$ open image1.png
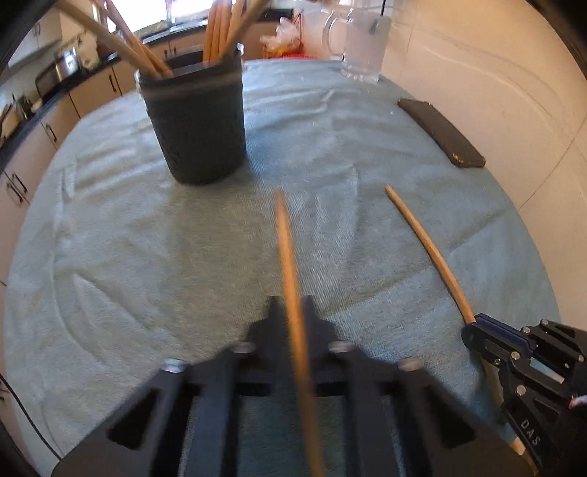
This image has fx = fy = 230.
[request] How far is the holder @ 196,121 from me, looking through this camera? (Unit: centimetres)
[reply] 12 centimetres
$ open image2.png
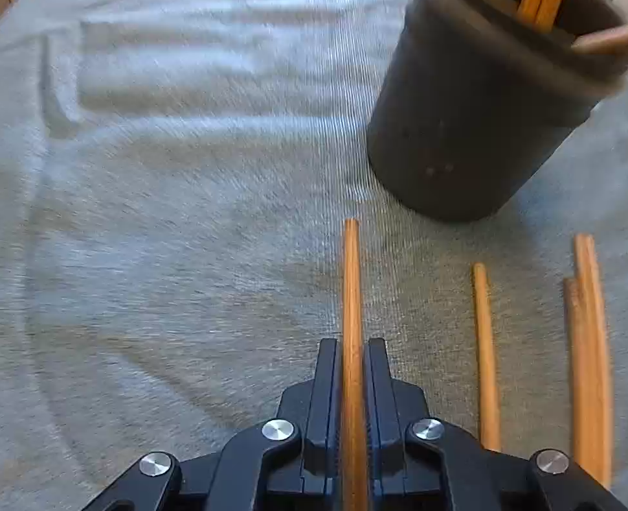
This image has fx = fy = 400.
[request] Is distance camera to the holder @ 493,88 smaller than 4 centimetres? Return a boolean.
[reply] False
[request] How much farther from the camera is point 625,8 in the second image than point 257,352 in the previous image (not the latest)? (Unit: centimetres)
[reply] 18 centimetres
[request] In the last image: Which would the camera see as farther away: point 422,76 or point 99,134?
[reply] Point 99,134
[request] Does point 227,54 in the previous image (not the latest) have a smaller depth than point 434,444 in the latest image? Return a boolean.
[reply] False
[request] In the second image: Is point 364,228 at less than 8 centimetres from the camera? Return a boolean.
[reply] False
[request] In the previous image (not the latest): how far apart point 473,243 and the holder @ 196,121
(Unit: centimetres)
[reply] 25 centimetres
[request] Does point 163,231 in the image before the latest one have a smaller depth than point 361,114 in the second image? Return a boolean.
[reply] True
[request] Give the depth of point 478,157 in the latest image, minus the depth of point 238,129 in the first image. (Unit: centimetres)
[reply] -4 centimetres
